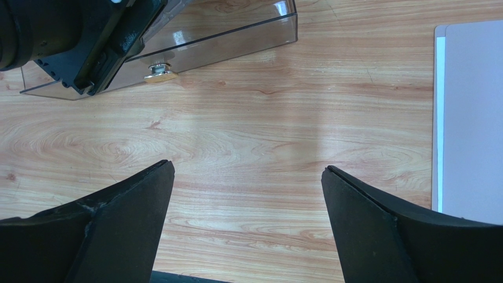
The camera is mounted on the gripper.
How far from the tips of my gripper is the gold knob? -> Approximately 20.3 cm.
